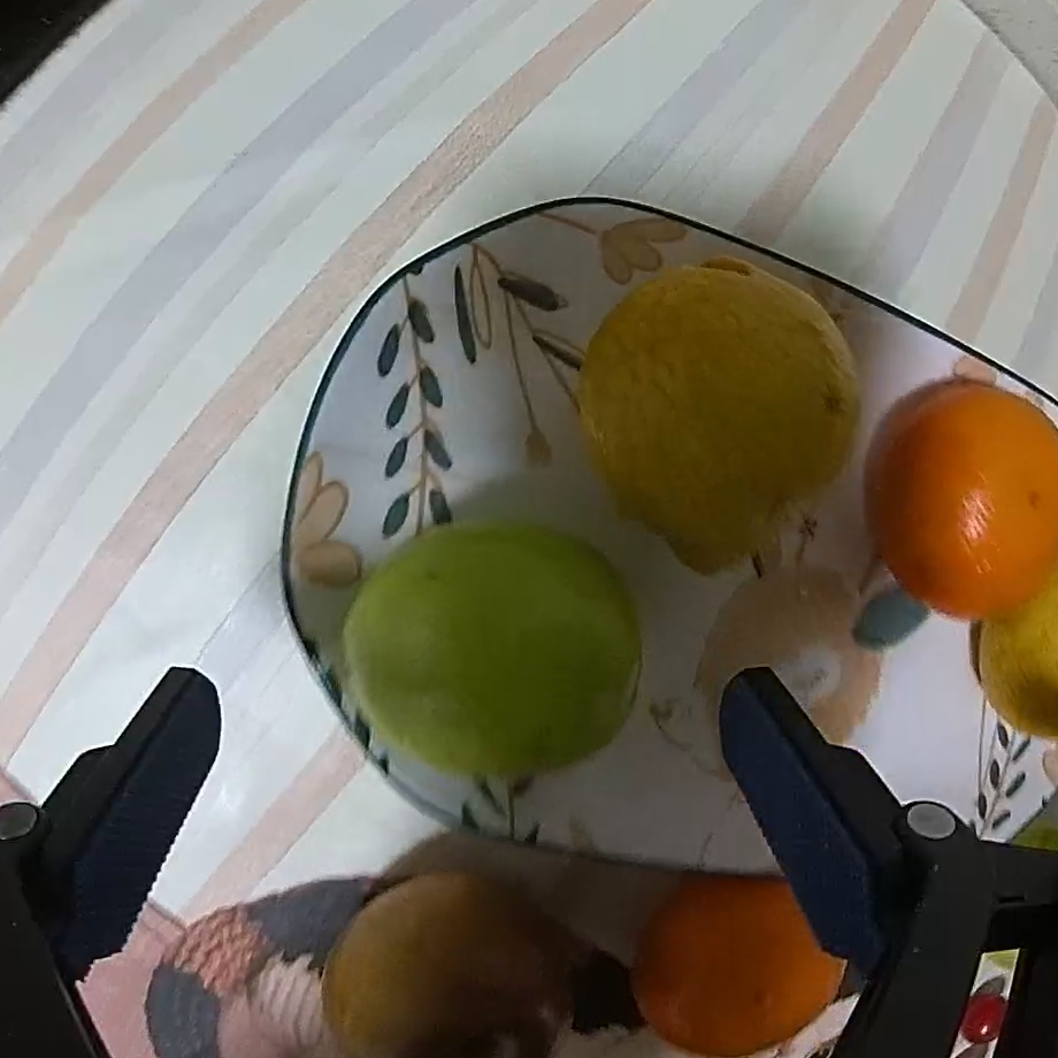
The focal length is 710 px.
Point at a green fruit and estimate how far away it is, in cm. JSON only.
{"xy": [493, 646], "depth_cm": 12.3}
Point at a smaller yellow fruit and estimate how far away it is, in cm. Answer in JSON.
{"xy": [1057, 646], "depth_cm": 14.0}
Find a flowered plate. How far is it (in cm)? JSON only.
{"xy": [347, 388], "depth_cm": 15.6}
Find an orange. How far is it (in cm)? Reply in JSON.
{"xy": [974, 497], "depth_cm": 13.9}
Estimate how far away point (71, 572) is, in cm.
17.5
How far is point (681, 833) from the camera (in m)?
0.16
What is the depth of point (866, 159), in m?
0.20
